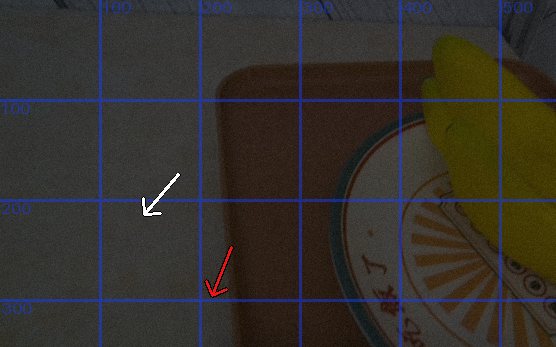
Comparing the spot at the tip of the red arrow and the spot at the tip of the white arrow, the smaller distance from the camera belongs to the spot at the tip of the red arrow.
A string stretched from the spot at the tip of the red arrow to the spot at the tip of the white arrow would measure 6 cm.
